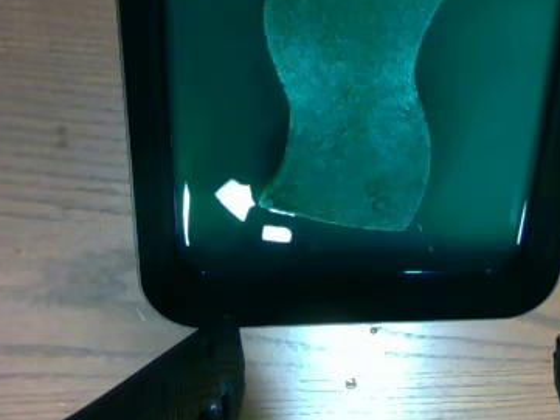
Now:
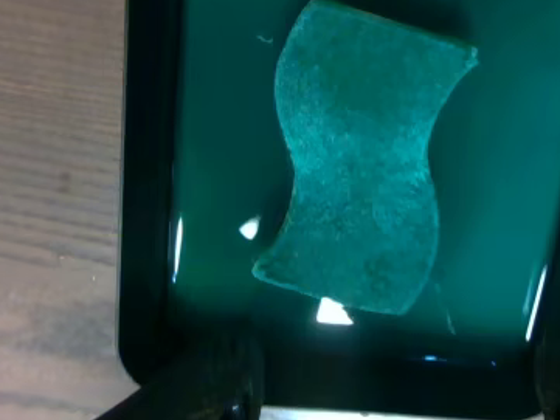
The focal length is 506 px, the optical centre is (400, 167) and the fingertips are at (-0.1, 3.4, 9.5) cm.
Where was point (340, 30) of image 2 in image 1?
out of view
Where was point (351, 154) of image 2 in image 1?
[344, 82]
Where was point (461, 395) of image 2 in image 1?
[462, 300]
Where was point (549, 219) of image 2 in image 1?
[531, 134]
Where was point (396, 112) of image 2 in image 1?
[383, 38]
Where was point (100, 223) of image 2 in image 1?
[102, 175]
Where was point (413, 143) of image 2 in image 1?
[401, 67]
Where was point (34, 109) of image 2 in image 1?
[20, 65]
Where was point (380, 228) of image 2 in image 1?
[377, 151]
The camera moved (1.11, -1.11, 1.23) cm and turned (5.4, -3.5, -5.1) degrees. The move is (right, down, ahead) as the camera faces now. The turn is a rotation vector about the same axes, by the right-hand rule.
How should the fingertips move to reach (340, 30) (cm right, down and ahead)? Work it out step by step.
Match in image 1: out of view, so can't triangulate
Estimated depth ≈ 17.9 cm
Right of the camera = (x − centre x) × depth ÷ focal length = (340 − 400) × 17.9 ÷ 506 = -2.1 cm
Down from the camera = (y − centre y) × depth ÷ focal length = (30 − 167) × 17.9 ÷ 506 = -4.8 cm
Offset = (right, down, depth) − fingertips = (-2.1, -4.8, 17.9) − (-0.1, 3.4, 9.5) = (-2.0, -8.2, 8.4) cm
Between the fingers? no
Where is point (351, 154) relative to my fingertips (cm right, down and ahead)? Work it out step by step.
Match in image 1: (344, 82)
Lens distortion: small
With the camera's turn undone = (344, 82) rotated by (-5.4, 3.5, 5.1) degrees = (381, 127)
Disparity in x = 381 − 351 = 30 px
Pixels from centre = 381 − 400 = -19 px
Depth = (focal length × move right − pixels from centre × move ahead) ÷ disparity = (506 × 1.11 − (-19) × 1.23) ÷ 30 = (561.66 − (-23.37)) ÷ 30 = 585.03 ÷ 30 = 19.5 cm
Right of the camera = (x − centre x) × depth ÷ focal length = (351 − 400) × 19.5 ÷ 506 = -1.9 cm
Down from the camera = (y − centre y) × depth ÷ focal length = (154 − 167) × 19.5 ÷ 506 = -0.5 cm
Offset = (right, down, depth) − fingertips = (-1.9, -0.5, 19.5) − (-0.1, 3.4, 9.5) = (-1.8, -3.9, 10.0) cm
Between the fingers? no
